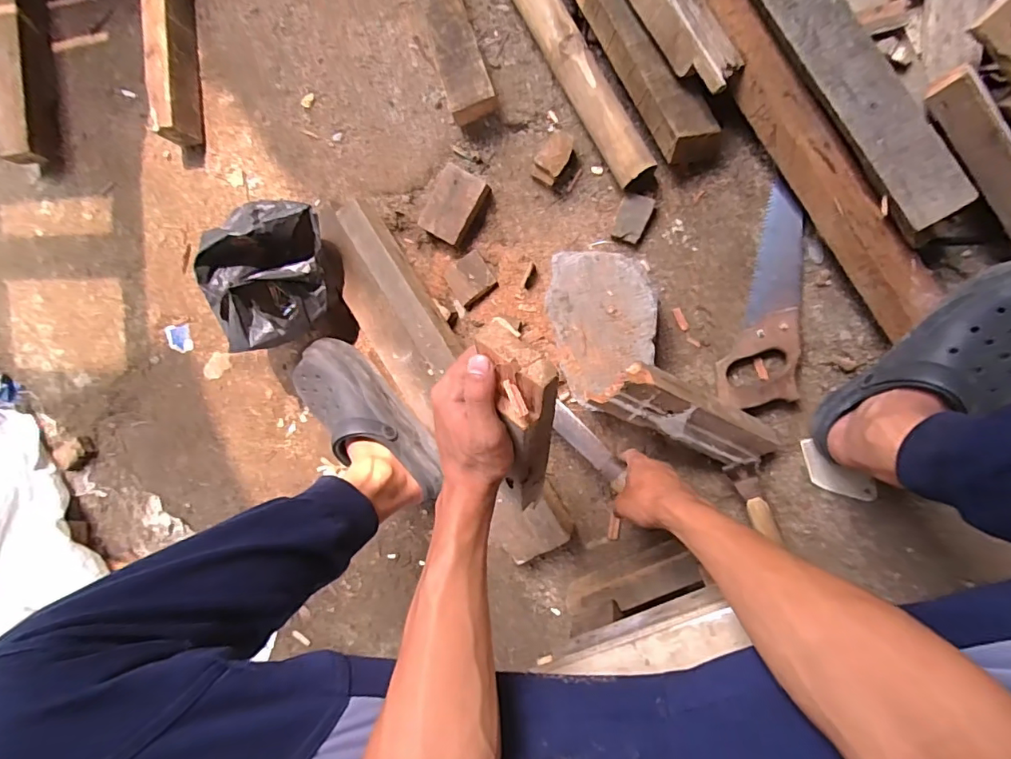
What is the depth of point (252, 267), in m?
0.616
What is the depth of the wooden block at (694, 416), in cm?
60.0
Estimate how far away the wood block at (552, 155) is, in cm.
67.8
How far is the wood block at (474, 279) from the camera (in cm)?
73.5
